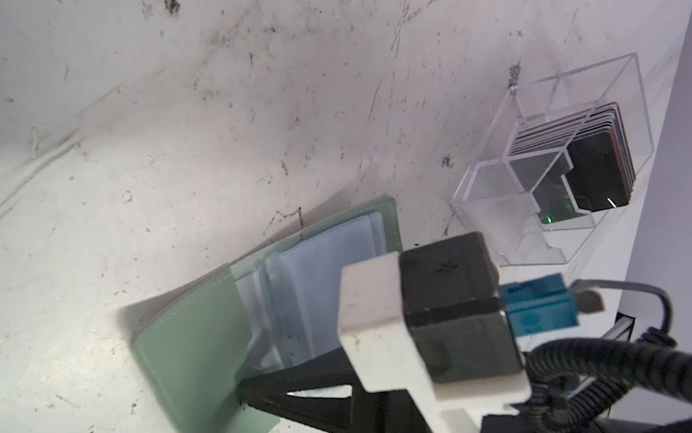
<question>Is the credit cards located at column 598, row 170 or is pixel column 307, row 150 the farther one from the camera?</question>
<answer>The credit cards located at column 598, row 170</answer>
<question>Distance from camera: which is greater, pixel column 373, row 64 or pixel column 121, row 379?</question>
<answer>Pixel column 373, row 64</answer>
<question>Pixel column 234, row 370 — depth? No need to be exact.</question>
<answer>0.20 meters</answer>
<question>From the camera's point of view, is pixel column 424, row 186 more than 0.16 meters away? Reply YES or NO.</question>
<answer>YES</answer>
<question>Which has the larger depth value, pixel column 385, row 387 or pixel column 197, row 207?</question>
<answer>Pixel column 197, row 207</answer>
